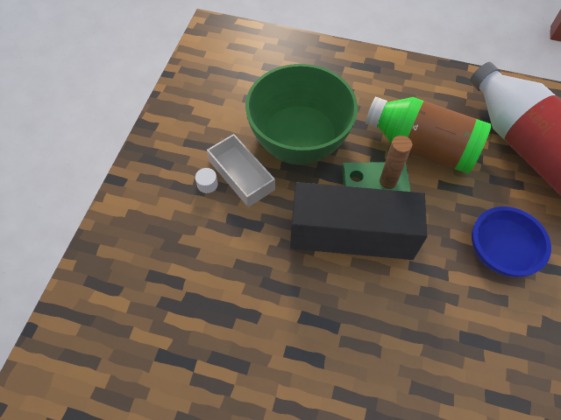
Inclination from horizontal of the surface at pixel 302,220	1 degree
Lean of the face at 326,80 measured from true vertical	11 degrees
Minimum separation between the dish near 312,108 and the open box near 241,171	0.5 inches
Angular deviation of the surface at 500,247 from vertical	90 degrees
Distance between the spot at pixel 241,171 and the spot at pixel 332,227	5.4 inches
